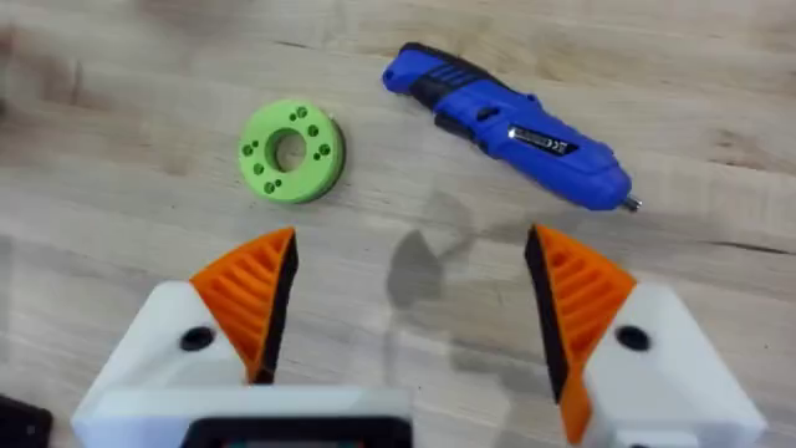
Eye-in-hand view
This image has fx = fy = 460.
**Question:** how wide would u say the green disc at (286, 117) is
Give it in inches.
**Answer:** roughly 3.6 inches

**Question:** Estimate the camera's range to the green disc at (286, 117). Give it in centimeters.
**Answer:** roughly 38.5 centimeters

